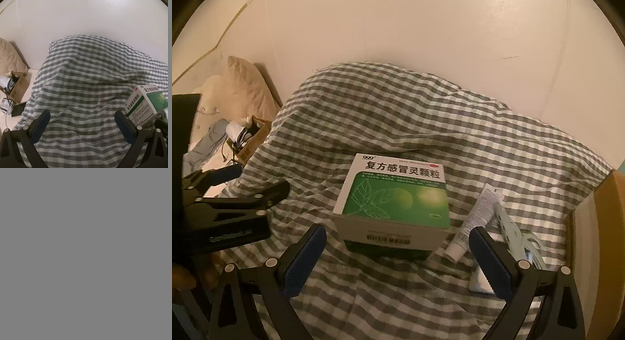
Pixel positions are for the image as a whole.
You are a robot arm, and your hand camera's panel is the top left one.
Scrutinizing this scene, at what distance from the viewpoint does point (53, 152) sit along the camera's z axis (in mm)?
90

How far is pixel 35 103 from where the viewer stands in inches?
5.96

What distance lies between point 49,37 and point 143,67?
1.463 ft

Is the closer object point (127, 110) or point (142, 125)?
point (142, 125)

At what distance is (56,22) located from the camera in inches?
10.39

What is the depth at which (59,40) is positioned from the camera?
28.1 centimetres

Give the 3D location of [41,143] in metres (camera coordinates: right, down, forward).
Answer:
(-0.086, 0.118, 0.110)

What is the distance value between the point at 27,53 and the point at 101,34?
481 millimetres

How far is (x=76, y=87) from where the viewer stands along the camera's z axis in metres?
0.20

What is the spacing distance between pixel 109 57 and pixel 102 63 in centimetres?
3.6

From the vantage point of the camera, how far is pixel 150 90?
0.428 feet

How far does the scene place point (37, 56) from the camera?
43.2 cm

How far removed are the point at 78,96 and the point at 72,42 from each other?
16.9 cm

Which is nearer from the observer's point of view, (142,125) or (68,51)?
(142,125)

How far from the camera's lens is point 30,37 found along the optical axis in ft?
1.07

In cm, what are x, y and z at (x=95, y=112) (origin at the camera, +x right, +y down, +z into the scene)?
(2.7, 6.7, 17.8)

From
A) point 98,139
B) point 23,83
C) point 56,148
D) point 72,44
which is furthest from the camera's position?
point 23,83
